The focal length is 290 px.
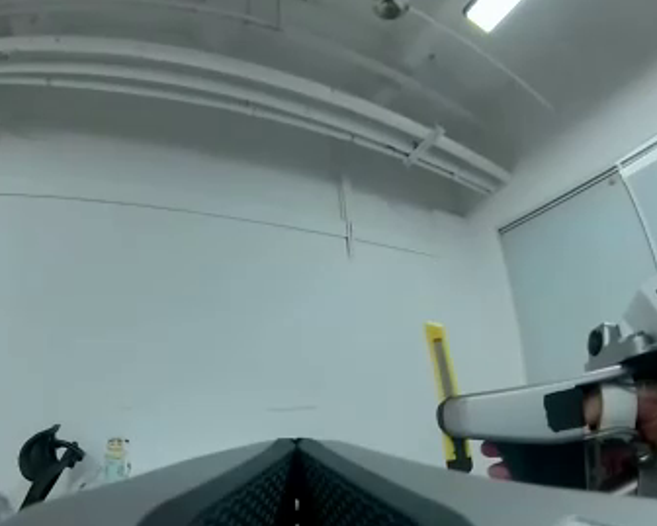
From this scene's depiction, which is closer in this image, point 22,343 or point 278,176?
point 22,343

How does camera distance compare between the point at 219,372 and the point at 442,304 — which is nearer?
the point at 219,372

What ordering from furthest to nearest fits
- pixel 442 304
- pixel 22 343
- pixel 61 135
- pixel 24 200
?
pixel 442 304
pixel 61 135
pixel 24 200
pixel 22 343

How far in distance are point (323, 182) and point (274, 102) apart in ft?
2.28

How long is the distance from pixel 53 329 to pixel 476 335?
9.238 feet

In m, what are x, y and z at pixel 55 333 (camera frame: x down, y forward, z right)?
(0.313, 1.040, -1.296)

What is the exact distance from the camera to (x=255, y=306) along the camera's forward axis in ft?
5.12

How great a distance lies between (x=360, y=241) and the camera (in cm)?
207.7

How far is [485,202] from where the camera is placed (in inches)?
101.31

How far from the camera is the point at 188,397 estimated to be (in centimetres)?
122.0

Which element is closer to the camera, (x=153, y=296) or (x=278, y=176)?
(x=153, y=296)

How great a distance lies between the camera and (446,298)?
7.395 ft

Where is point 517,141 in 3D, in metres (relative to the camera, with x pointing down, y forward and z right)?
(-1.079, 2.347, 1.661)

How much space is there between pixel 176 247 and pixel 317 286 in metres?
0.85

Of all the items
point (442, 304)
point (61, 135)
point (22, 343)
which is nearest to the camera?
point (22, 343)

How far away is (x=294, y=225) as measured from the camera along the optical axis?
1.88 meters

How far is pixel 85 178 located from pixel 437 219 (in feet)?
8.74

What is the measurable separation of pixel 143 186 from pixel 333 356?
1.51m

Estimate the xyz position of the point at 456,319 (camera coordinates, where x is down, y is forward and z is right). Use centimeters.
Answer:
(42.8, 221.6, 100.7)

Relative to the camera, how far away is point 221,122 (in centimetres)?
199.6

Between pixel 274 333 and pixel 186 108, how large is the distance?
68.59 inches

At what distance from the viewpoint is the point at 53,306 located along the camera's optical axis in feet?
3.54

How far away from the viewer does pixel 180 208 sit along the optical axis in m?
1.59
